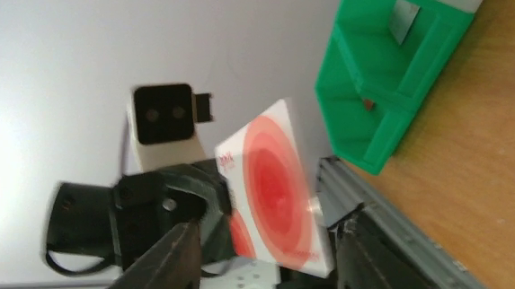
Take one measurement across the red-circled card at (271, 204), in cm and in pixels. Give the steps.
Physical size ≈ 5.4 cm
Endpoints: (251, 122), (287, 266)
Apparent size = √((287 − 251)² + (266 − 122)²) = 148 px
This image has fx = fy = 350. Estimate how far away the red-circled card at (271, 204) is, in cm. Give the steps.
Distance = focal length × physical size / apparent size = 350 × 5.4 / 148 = 12.8 cm
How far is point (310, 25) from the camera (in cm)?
68.9
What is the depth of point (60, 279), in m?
0.714
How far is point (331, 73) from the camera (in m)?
0.551
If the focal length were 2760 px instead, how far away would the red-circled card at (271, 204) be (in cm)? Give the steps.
Distance = focal length × physical size / apparent size = 2760 × 5.4 / 148 = 100.7 cm
